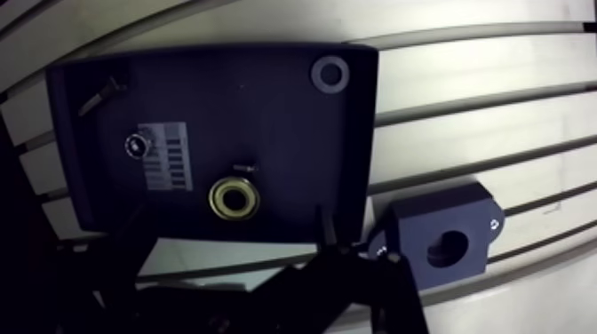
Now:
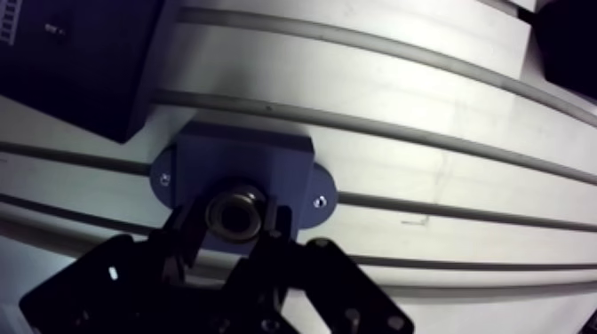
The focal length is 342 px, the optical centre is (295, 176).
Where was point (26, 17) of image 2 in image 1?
[201, 163]
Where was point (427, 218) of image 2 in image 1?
[559, 203]
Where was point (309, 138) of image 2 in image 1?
[477, 182]
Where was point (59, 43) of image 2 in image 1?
[251, 177]
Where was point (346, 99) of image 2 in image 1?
[496, 146]
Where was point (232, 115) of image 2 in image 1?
[422, 186]
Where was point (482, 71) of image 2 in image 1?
[572, 84]
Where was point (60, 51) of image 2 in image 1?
[255, 183]
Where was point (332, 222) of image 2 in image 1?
[500, 232]
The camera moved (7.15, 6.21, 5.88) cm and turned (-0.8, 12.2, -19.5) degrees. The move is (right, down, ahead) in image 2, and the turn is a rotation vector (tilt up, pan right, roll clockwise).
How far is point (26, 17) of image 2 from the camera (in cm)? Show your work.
Match in image 1: (201, 163)
Lens distortion: too large to triangulate
Depth by eye: about 15.1 cm
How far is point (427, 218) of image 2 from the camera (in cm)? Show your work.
Match in image 1: (559, 203)
Lens distortion: too large to triangulate
Depth by eye: about 23.1 cm
